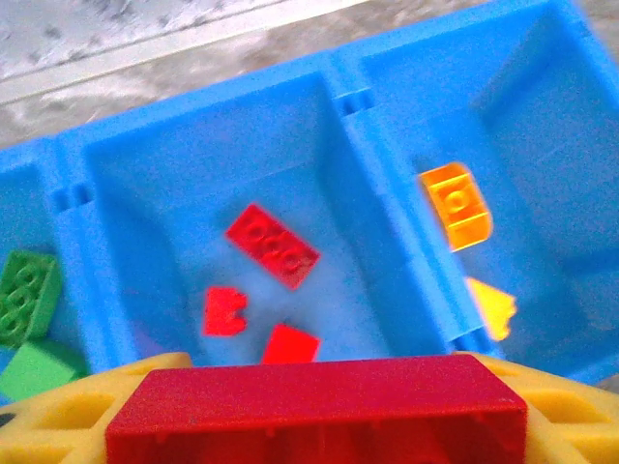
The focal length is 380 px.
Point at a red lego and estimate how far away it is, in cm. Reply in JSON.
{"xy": [256, 232], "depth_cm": 27.3}
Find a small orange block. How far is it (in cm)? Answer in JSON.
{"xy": [456, 198], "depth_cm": 26.9}
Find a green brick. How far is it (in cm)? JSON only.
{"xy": [31, 282], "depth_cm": 25.7}
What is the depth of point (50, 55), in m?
0.33
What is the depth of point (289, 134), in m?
0.26
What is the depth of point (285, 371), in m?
0.07
